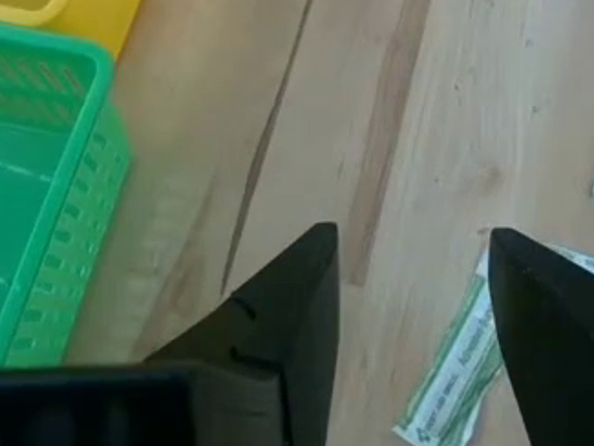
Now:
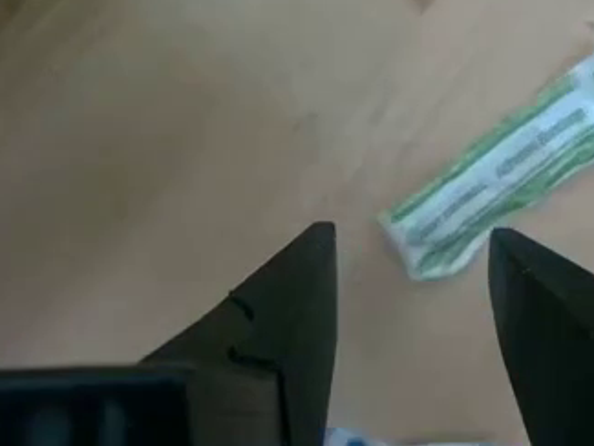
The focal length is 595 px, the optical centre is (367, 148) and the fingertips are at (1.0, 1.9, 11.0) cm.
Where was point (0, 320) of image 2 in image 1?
out of view
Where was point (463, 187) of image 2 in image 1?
[442, 383]
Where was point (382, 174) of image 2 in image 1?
[384, 398]
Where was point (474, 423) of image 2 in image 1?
out of view
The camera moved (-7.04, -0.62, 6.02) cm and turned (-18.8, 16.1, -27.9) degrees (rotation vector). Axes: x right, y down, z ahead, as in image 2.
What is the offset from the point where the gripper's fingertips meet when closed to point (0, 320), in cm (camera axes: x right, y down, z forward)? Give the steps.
Match in image 1: out of view, so can't triangulate
Estimated depth ~ 10.1 cm
Right of the camera = (x - centre x) * depth / focal length = (0 - 367) * 10.1 / 595 = -6.2 cm
Down from the camera = (y - centre y) * depth / focal length = (320 - 148) * 10.1 / 595 = 2.9 cm
Offset = (right, down, depth) - fingertips = (-6.2, 2.9, 10.1) - (1.0, 1.9, 11.0) = (-7.2, 1.0, -0.9) cm
Between the fingers? no
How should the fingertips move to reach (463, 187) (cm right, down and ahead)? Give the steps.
Match in image 1: (442, 383)
Lens distortion: small
With the camera's turn undone = (442, 383) rotated by (18.8, -16.1, 27.9) degrees = (211, 153)
Shift in x = 211 - 463 = -252 px
Pixels from centre = 211 - 367 = -156 px
Depth = (focal length * move right - pixels from centre * move ahead) / shift = (595 * (-7.04) - (-156) * 6.02) / (-252) = (-4188.8 - (-939.12)) / (-252) = -3249.68 / (-252) = 12.9 cm
Right of the camera = (x - centre x) * depth / focal length = (463 - 367) * 12.9 / 595 = 2.1 cm
Down from the camera = (y - centre y) * depth / focal length = (187 - 148) * 12.9 / 595 = 0.8 cm
Offset = (right, down, depth) - fingertips = (2.1, 0.8, 12.9) - (1.0, 1.9, 11.0) = (1.1, -1.1, 1.9) cm
Between the fingers? no
